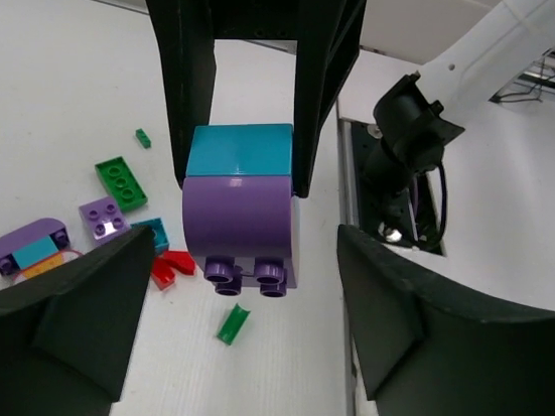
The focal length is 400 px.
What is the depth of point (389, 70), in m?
0.69
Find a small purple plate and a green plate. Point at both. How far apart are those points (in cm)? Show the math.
Small purple plate: at (104, 220), depth ≈ 36.4 cm
Green plate: at (121, 182), depth ≈ 42.7 cm
Difference in the image plane ≈ 3.6 cm
Depth difference = 42.7 - 36.4 = 6.3 cm
Distance = √(difference in the image plane² + depth difference²) = √(3.6² + 6.3²) = 7.3 cm
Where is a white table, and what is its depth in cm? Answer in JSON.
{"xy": [23, 74], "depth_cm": 49.0}
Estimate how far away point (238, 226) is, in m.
0.12
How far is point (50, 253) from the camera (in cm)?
34.2
